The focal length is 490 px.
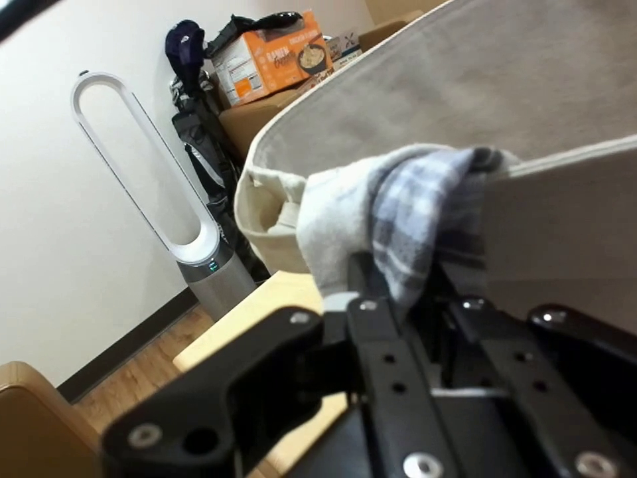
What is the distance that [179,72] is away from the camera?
1862mm

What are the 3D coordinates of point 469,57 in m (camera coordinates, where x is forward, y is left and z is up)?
(0.395, -0.121, 0.146)

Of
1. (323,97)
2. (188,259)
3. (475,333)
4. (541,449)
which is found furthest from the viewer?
(188,259)

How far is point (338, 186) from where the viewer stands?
0.552ft

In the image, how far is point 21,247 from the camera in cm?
167.9

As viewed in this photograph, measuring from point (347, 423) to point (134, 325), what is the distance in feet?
6.623

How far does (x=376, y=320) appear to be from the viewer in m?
0.122

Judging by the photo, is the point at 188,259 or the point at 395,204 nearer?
the point at 395,204

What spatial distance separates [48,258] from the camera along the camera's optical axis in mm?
1732

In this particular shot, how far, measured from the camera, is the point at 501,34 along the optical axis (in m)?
0.389

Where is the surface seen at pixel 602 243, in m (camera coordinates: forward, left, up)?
(0.140, -0.081, -0.001)

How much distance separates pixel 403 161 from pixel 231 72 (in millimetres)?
1743

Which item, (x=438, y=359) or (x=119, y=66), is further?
(x=119, y=66)

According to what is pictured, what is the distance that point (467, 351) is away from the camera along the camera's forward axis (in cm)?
11.8

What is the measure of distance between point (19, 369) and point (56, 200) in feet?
4.226

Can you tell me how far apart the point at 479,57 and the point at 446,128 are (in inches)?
2.37

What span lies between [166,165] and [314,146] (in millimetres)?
1580

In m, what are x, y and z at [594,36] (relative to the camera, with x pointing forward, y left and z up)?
(0.390, -0.218, 0.159)

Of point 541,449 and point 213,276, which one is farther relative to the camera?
point 213,276

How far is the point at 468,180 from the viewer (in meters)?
0.139

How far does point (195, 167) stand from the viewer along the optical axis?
198.8 cm

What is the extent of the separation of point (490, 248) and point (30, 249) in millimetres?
1880

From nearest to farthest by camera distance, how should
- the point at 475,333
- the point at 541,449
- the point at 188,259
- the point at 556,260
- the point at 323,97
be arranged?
the point at 541,449
the point at 475,333
the point at 556,260
the point at 323,97
the point at 188,259
